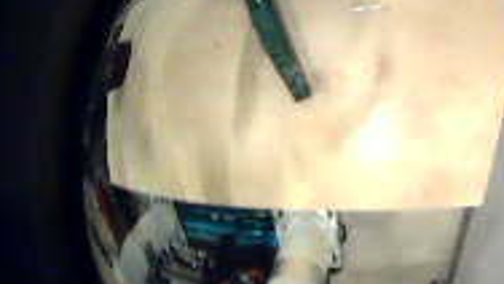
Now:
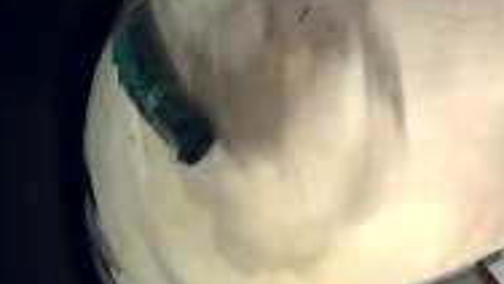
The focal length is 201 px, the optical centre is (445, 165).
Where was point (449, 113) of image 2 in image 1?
[406, 120]
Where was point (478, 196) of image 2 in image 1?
[414, 164]
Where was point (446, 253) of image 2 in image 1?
[392, 193]
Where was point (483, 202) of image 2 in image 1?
[417, 169]
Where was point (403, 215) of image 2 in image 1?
[377, 159]
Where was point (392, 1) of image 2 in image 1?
[395, 74]
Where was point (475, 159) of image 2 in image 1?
[415, 144]
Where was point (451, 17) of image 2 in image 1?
[415, 84]
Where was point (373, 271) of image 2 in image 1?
[353, 188]
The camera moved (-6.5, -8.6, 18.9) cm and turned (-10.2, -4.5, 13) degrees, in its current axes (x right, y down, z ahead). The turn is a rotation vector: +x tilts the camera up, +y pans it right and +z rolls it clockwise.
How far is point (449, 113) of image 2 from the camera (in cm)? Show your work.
Same point in image 1: (406, 120)
Lens distortion: small
Corrected for the turn = (406, 120) rotated by (10.2, 4.5, -13) degrees = (407, 91)
Shift in x = 407 - 449 = -42 px
Pixels from centre = 407 - 445 = -38 px
Depth = (focal length * move right - pixels from centre * move ahead) / shift = (201 * (-6.5) - (-38) * 18.9) / (-42) = (-1306.5 - (-718.2)) / (-42) = -588.3 / (-42) = 14.0 cm
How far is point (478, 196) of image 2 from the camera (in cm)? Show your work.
Same point in image 1: (414, 164)
Lens distortion: small
Corrected for the turn = (414, 164) rotated by (10.2, 4.5, -13) degrees = (426, 134)
Shift in y = 134 - 196 = -62 px
Pixels from centre = 134 - 165 = -31 px
Depth = (focal length * move down - pixels from centre * move ahead) / shift = (201 * (-8.6) - (-31) * 18.9) / (-62) = (-1728.6 - (-585.9)) / (-62) = -1142.7 / (-62) = 18.4 cm
